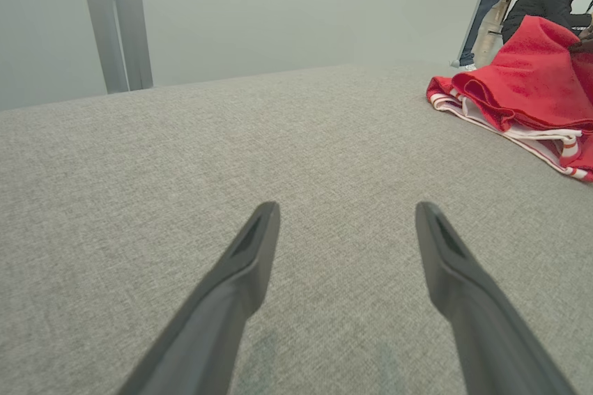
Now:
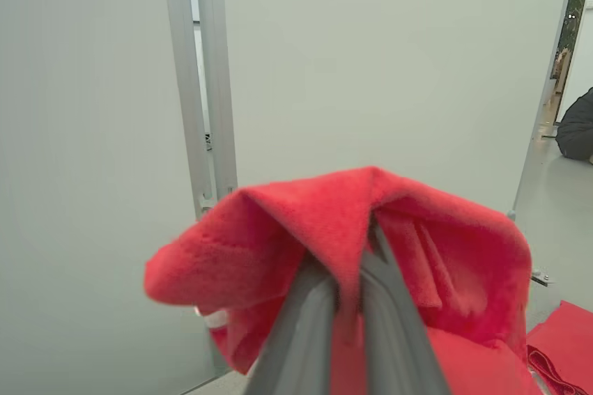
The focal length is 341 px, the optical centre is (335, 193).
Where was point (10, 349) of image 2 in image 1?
out of view
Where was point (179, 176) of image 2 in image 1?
out of view
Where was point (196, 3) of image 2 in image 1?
out of view
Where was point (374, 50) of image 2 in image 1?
out of view
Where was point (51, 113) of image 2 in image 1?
out of view
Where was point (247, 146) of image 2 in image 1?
out of view
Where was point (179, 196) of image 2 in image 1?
out of view
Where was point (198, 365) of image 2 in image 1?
hidden
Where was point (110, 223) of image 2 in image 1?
out of view
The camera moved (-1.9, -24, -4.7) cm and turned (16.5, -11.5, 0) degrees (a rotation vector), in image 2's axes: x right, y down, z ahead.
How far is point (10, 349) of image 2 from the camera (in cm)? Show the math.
Match in image 1: out of view, so can't triangulate
Depth ~ 48.2 cm
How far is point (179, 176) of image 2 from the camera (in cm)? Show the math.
Match in image 1: out of view, so can't triangulate
Depth ~ 55.0 cm
